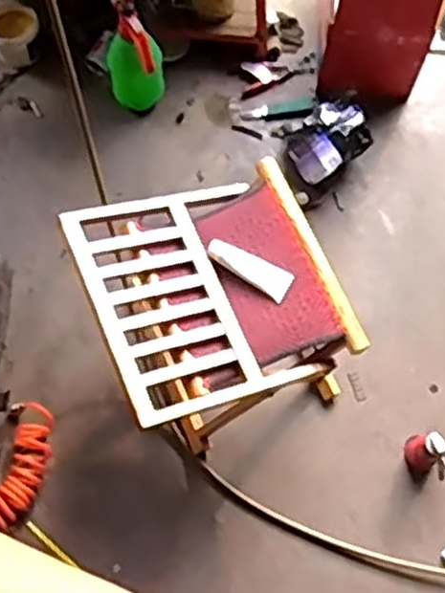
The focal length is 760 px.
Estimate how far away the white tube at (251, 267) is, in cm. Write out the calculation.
Edge pixels: (208, 245), (288, 291)
True span ≈ 16.2 cm
Span in pixels = √((288 − 208)² + (291 − 245)²) = 92 px
Distance = focal length × true span ÷ span in pixels = 760 × 16.2 ÷ 92 = 133.8 cm
